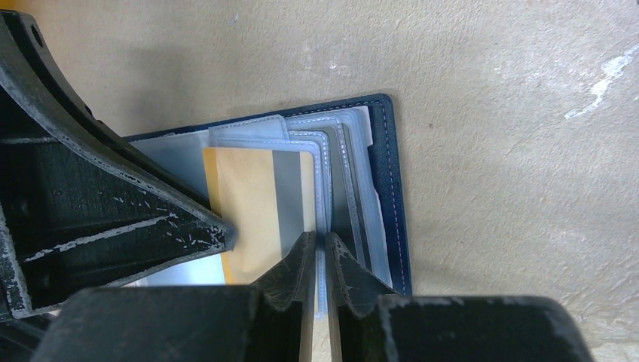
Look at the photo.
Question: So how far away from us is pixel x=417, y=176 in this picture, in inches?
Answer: 5.6in.

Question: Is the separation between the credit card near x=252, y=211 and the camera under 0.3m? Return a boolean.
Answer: True

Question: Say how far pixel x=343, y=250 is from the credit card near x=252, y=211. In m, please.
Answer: 0.062m.

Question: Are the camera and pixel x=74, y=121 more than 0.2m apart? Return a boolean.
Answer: False

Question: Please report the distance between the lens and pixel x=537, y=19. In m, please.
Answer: 0.114m.

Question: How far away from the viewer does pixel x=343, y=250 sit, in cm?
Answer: 11.7cm.

